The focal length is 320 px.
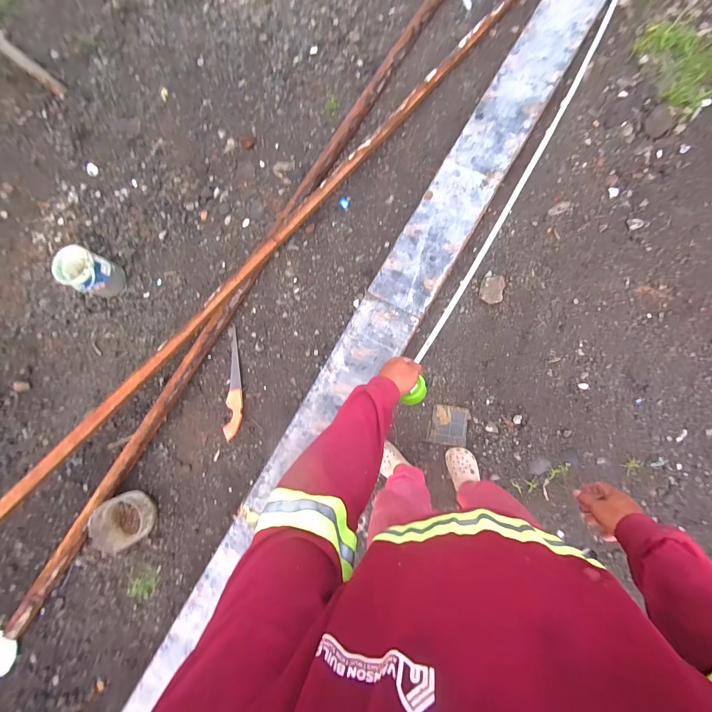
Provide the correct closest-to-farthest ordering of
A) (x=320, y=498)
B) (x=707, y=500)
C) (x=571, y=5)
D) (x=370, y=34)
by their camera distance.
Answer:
(x=320, y=498)
(x=707, y=500)
(x=571, y=5)
(x=370, y=34)

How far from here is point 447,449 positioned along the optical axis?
1.255 m

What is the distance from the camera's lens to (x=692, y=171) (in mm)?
1214

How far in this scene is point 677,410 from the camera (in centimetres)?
114.4

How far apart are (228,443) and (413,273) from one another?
1069mm

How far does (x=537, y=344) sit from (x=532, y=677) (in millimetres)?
1271

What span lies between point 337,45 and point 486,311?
143.4 cm

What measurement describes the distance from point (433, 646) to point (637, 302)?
1.480m

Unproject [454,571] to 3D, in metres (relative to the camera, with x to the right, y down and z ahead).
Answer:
(0.085, 0.186, 0.277)

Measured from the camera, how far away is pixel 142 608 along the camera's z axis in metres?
1.339

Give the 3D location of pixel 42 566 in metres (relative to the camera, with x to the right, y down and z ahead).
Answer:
(-1.343, 0.902, 1.376)

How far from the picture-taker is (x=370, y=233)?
1424 millimetres

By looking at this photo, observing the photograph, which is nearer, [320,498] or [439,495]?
[320,498]

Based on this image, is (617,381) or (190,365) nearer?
(617,381)

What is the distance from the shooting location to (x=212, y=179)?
148.9cm

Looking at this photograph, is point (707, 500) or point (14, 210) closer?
point (707, 500)

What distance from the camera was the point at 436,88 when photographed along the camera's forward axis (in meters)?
1.437

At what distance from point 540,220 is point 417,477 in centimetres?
115.1

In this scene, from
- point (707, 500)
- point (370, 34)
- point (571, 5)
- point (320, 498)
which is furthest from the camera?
point (370, 34)

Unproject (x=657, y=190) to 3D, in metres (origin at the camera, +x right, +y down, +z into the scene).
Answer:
(1.165, -0.638, 1.241)

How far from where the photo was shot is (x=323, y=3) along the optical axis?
60.86 inches

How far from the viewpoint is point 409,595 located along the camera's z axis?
0.830 feet

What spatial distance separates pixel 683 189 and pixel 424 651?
5.811ft
